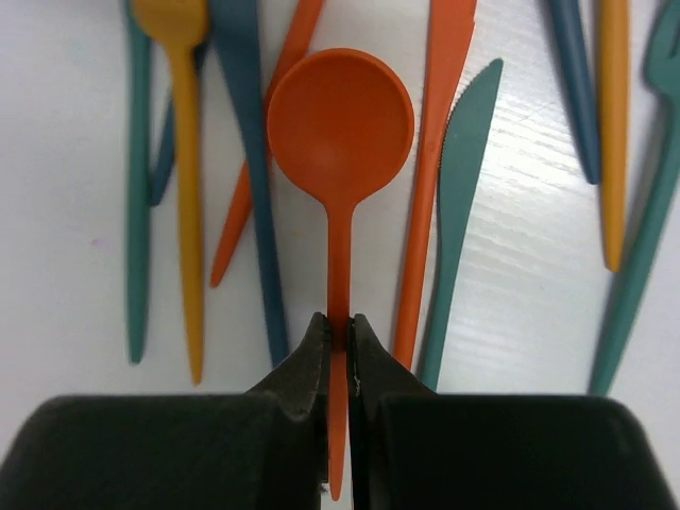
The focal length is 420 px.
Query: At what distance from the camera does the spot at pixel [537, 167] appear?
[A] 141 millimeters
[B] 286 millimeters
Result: [A] 141 millimeters
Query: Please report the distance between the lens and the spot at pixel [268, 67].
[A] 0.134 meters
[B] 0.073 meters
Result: [A] 0.134 meters
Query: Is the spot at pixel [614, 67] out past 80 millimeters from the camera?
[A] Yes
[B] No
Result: [A] Yes
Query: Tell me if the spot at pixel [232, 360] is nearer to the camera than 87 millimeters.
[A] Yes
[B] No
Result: [B] No
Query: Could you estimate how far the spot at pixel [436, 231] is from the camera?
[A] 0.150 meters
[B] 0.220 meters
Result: [A] 0.150 meters
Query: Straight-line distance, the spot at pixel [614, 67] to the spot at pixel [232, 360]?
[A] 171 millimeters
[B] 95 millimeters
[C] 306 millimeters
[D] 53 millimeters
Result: [A] 171 millimeters
